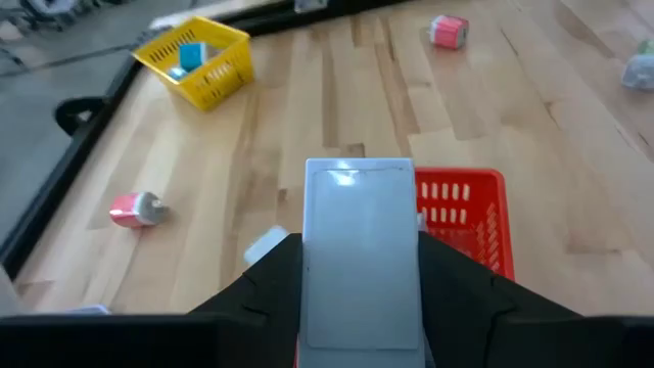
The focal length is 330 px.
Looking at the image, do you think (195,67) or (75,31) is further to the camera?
(75,31)

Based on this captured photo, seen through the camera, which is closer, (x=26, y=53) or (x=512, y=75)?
(x=512, y=75)

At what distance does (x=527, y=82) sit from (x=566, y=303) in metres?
0.22

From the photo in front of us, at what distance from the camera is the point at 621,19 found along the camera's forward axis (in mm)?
356

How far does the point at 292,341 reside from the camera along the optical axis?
78 millimetres

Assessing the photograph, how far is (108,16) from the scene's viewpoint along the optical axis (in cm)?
337.6

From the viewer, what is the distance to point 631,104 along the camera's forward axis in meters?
0.29

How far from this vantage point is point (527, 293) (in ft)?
0.21

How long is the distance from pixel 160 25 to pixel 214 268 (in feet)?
1.79

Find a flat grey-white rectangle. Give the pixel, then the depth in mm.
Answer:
(360,245), 90 mm

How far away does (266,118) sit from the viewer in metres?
0.39

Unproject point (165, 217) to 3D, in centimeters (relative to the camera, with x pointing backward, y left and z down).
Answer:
(-33.1, 16.6, 3.1)

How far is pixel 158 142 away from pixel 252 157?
0.14m

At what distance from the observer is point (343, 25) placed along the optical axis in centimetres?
48.3

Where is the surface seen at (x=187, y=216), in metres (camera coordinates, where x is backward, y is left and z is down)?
(-0.325, 0.140, 0.029)

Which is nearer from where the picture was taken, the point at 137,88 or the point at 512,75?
the point at 512,75

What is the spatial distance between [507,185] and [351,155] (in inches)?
5.49

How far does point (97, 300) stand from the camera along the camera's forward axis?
287mm
